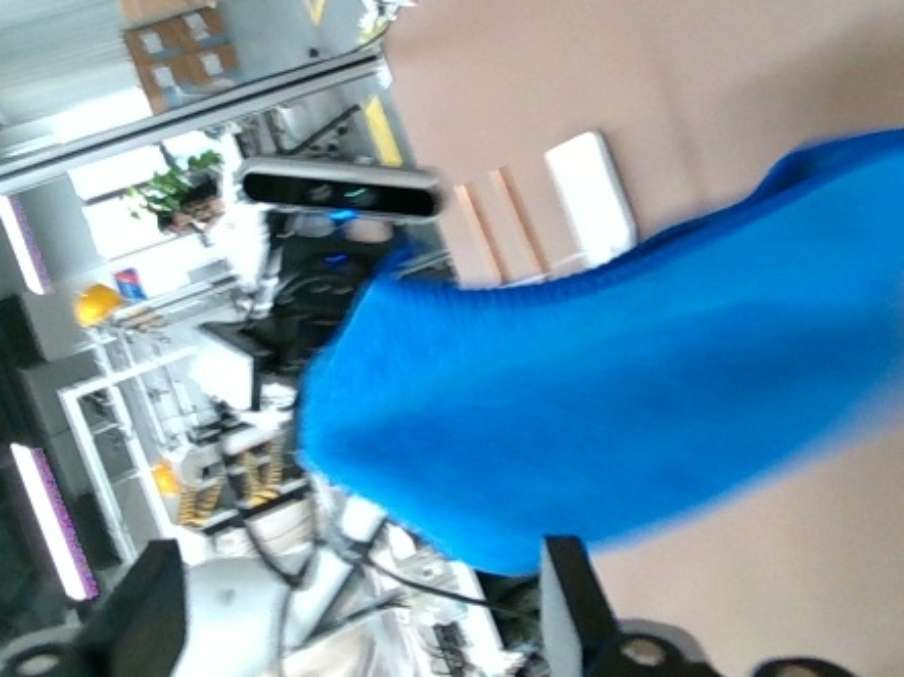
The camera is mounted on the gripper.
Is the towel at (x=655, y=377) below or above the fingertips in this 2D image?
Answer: The towel at (x=655, y=377) appears above the fingertips in the 2D image.
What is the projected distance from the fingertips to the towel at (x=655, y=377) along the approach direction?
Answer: 0.112 m ahead.
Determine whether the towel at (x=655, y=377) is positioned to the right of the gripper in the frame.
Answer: yes
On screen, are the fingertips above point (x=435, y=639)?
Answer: Yes.
